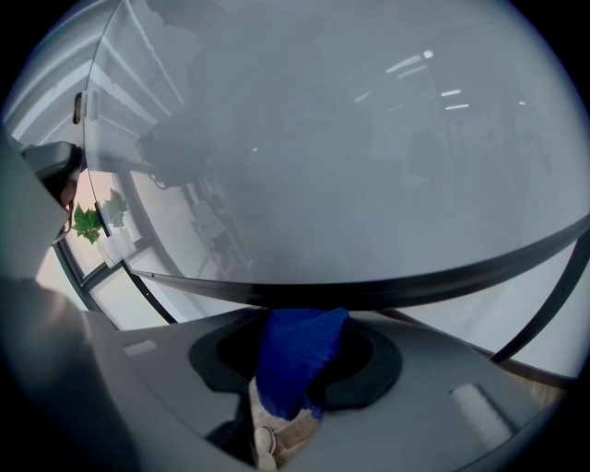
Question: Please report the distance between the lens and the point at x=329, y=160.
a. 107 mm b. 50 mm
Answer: b. 50 mm

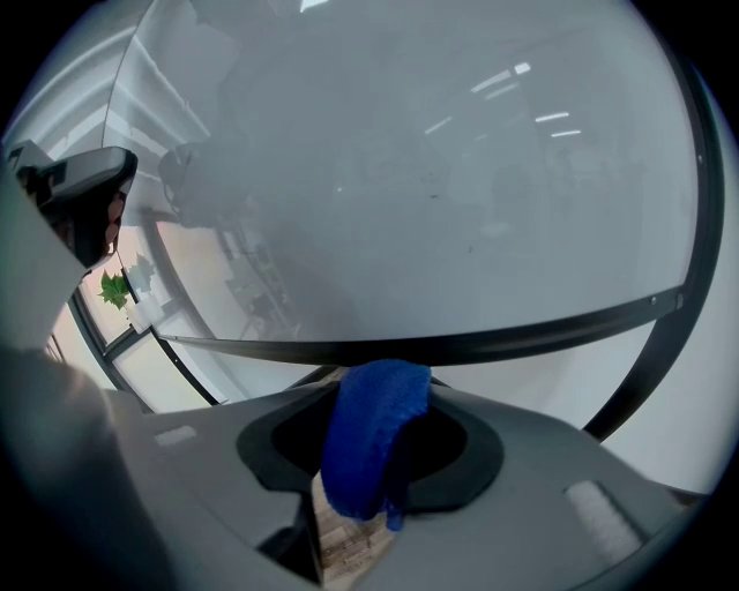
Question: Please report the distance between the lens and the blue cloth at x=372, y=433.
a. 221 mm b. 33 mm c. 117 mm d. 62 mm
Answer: d. 62 mm

